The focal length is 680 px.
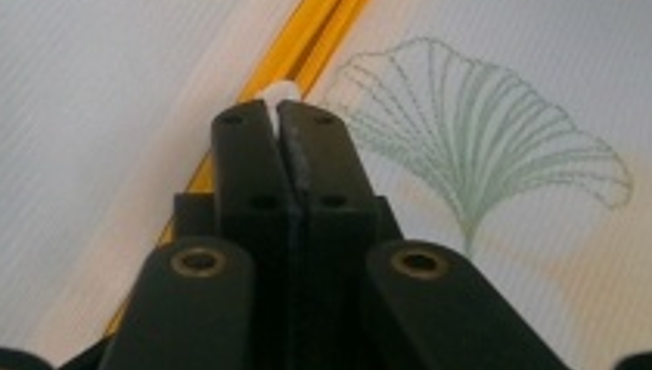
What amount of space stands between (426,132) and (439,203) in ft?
0.045

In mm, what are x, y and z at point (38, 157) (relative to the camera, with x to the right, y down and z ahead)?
(-47, -5, 104)

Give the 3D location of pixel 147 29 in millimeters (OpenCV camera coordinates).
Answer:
(-32, -28, 117)

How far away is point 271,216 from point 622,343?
0.083 m

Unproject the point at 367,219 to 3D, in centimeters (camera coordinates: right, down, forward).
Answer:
(0.4, 0.4, 7.4)

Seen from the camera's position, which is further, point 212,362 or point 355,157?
point 355,157

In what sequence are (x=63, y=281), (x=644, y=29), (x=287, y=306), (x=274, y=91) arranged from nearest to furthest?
(x=287, y=306)
(x=63, y=281)
(x=274, y=91)
(x=644, y=29)

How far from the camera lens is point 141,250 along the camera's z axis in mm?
105

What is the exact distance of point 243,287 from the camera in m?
0.063

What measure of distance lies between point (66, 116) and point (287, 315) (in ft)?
0.183

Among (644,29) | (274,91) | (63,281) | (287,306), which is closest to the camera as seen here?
(287,306)

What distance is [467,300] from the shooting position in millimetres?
65

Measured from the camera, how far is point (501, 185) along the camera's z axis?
0.130m

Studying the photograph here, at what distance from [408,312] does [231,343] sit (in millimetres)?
17

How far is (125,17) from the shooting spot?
116 millimetres

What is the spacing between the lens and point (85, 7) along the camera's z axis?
11.4cm

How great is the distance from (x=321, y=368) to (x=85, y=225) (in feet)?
0.154

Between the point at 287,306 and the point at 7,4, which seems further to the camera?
the point at 7,4

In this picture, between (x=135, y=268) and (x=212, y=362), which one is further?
(x=135, y=268)

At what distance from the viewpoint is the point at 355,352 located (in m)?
0.077

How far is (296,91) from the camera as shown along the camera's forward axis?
12.1 cm

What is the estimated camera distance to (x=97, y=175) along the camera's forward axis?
0.106m

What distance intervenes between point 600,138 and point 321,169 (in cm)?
8.0
